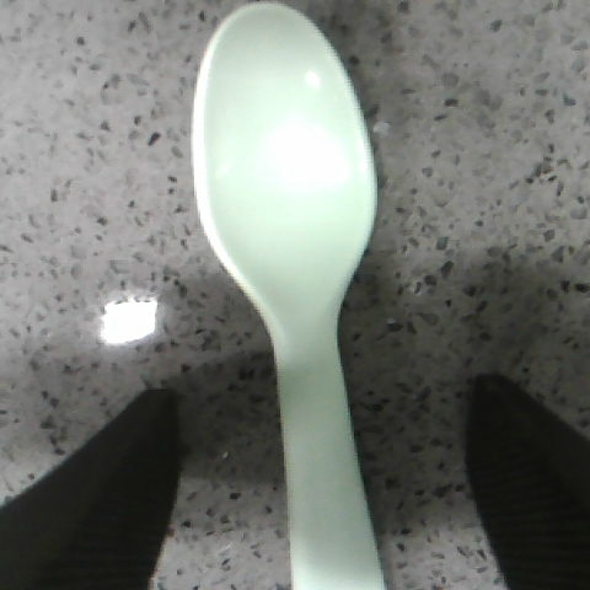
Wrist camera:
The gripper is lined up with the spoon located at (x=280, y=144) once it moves one centimetre to the left and five centimetres up.
